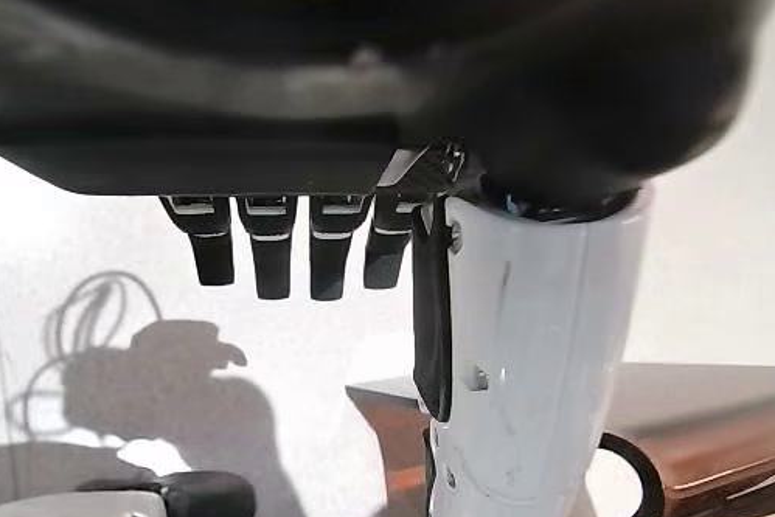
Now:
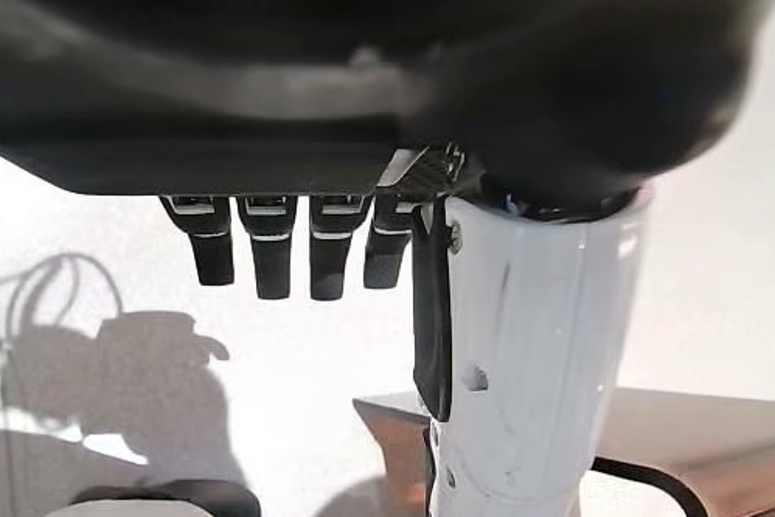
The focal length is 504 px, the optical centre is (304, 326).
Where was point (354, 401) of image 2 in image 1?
[348, 388]
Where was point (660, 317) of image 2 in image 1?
[664, 291]
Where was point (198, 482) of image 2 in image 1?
[194, 473]
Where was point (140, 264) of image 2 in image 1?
[129, 266]
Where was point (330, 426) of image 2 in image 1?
[323, 414]
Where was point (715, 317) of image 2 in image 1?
[723, 288]
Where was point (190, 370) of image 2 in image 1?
[182, 365]
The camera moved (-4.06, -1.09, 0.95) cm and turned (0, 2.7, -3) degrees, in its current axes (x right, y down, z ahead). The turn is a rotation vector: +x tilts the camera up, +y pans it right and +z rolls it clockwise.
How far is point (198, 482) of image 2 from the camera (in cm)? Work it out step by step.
Same point in image 1: (194, 473)
Lens distortion: small
With the camera's turn undone = (194, 473) rotated by (0, -2.7, 3) degrees = (161, 468)
Disparity in x = 161 - 198 = -37 px
Pixels from centre = 161 - 304 = -143 px
Depth = (focal length * move right - pixels from centre * move ahead) / disparity = (504 * (-4.06) - (-143) * 0.95) / (-37) = (-2046.24 - (-135.85)) / (-37) = -1910.39 / (-37) = 51.6 cm
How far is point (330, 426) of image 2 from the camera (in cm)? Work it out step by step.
Same point in image 1: (323, 414)
Lens distortion: small
With the camera's turn undone = (323, 414) rotated by (0, -2.7, 3) degrees = (295, 414)
Disparity in x = 295 - 330 = -35 px
Pixels from centre = 295 - 304 = -9 px
Depth = (focal length * move right - pixels from centre * move ahead) / disparity = (504 * (-4.06) - (-9) * 0.95) / (-35) = (-2046.24 - (-8.55)) / (-35) = -2037.69 / (-35) = 58.2 cm
